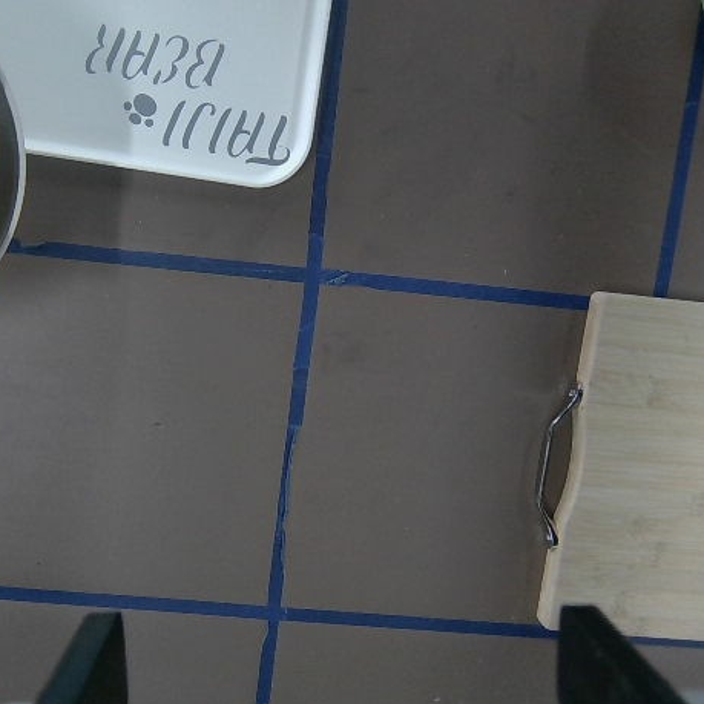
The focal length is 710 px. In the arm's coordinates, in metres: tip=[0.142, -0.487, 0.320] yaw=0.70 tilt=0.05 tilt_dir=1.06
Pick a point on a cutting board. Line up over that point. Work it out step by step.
Cutting board: at (664, 514)
Spot straight below the gripper: (279, 410)
Error right in the image: about 0.262 m
Error up in the image: about -0.077 m
Image right, in the arm's axes = (cos(yaw), sin(yaw)) = (cos(0.70), sin(0.70)) = (0.765, 0.644)
Image up, in the arm's axes = (-sin(yaw), cos(yaw)) = (-0.644, 0.765)
Move = error right * image right + error up * image up = 0.262 * (0.765, 0.644) + (-0.077) * (-0.644, 0.765) = (0.250, 0.110) m
Goal = tip + move = (0.142, -0.487) + (0.250, 0.110) = (0.392, -0.377) m
Length of the move = sqrt(0.250^2 + 0.110^2) = 0.273 m
Lined up before the move (within 0.02 m)? 0.273 >= 0.02, so no
